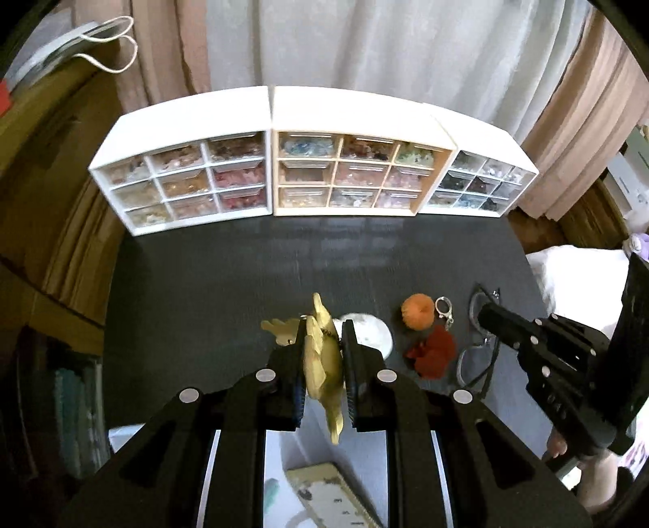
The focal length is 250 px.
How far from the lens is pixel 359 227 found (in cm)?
28.6

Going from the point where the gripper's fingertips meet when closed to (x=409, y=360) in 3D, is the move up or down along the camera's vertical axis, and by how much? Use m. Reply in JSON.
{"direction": "down", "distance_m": 0.054}

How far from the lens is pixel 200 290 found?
0.224 metres

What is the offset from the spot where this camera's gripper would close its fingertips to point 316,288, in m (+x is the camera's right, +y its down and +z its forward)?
(-0.007, -0.014, 0.112)

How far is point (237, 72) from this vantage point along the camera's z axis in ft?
1.646

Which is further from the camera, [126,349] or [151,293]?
[151,293]

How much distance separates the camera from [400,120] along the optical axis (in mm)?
211

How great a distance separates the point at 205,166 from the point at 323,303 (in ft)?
0.563

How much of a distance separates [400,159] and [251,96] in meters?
0.165

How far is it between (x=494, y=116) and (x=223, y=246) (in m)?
1.024

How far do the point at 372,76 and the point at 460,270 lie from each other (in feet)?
2.044

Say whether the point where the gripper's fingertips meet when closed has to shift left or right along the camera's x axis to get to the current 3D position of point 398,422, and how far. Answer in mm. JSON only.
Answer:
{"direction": "right", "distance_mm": 20}

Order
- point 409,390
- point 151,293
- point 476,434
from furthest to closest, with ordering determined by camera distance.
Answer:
1. point 151,293
2. point 409,390
3. point 476,434

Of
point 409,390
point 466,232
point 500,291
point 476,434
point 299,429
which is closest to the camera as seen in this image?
point 476,434

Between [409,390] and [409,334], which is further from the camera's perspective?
[409,334]

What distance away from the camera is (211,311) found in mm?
216

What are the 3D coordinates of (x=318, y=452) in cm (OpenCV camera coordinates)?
(-0.5, 15.6, 16.9)

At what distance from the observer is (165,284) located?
0.720 feet

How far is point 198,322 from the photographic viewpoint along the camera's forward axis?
0.209 meters

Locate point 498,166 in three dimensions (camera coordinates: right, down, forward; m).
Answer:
(0.226, -0.130, 0.247)

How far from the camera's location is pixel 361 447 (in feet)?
0.573

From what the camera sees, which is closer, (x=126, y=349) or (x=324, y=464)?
(x=324, y=464)

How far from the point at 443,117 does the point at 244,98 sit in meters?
0.228

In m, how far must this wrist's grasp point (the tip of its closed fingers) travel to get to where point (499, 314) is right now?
0.125

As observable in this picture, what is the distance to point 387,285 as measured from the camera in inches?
10.02

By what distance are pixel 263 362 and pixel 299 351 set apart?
128 millimetres

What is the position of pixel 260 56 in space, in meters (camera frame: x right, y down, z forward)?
(-0.168, -0.552, 0.464)
